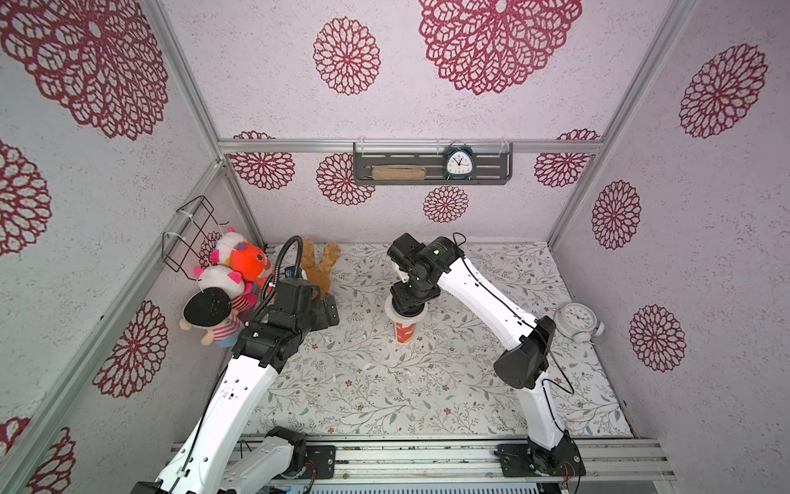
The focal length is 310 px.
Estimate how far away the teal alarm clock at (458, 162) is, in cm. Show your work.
Physical size: about 9.3 cm
Endpoints: (458, 146), (458, 178)
Apparent size = 178 - 146 = 32 px
Distance from the camera = focal length * physical size / apparent size = 310 * 9.3 / 32 = 90.1 cm
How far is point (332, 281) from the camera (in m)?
1.120
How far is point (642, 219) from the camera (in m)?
0.843
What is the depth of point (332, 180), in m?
1.061
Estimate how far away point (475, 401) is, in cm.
85.2
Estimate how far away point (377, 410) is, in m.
0.840
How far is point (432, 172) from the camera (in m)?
0.941
